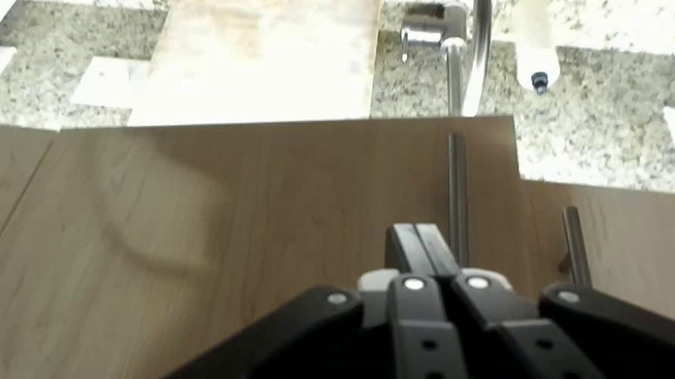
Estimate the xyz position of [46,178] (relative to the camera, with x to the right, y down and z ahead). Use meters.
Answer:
(-0.252, -0.010, 0.471)

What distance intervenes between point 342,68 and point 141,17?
40.9cm

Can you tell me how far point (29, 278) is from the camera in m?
0.422

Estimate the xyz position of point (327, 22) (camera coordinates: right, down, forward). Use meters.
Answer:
(-0.017, -0.282, 0.943)

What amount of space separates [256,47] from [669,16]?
712mm

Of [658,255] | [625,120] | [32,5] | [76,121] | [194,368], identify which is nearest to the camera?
[194,368]

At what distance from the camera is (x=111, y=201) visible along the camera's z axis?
0.457 m

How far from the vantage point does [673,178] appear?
881mm

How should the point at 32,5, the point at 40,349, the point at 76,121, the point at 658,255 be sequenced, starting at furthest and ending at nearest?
the point at 32,5
the point at 76,121
the point at 658,255
the point at 40,349

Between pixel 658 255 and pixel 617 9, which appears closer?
pixel 658 255

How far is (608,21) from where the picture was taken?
3.287 feet

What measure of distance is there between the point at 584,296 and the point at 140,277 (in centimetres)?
36.3

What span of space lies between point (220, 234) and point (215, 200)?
0.110ft

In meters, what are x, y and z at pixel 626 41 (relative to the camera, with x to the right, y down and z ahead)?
(0.521, -0.266, 1.031)

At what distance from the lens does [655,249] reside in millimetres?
436

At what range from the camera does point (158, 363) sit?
379mm

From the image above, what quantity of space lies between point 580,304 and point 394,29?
3.067 ft

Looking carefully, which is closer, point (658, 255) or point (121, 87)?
point (658, 255)

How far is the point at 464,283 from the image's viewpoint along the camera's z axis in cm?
12.9

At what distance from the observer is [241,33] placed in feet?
3.019

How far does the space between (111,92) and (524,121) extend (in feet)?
2.231

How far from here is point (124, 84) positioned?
35.77 inches

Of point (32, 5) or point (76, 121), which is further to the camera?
point (32, 5)
